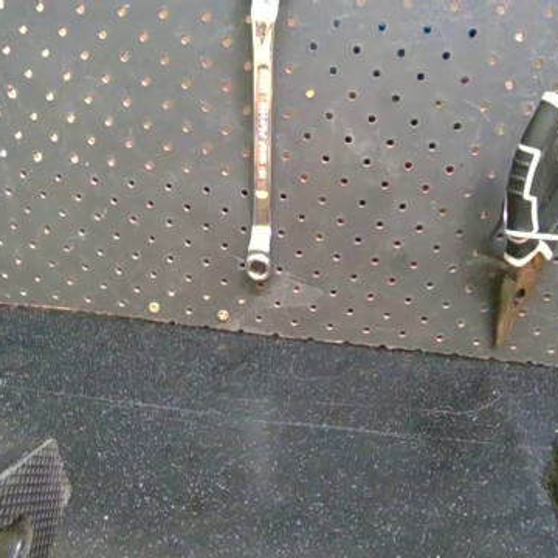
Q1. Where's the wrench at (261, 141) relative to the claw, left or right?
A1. left

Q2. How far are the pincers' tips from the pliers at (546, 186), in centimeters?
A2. 26.8 centimeters

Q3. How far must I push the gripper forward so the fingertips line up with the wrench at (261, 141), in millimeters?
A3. 246 millimeters

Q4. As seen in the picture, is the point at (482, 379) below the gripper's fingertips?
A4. no

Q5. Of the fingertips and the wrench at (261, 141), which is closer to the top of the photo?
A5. the wrench at (261, 141)

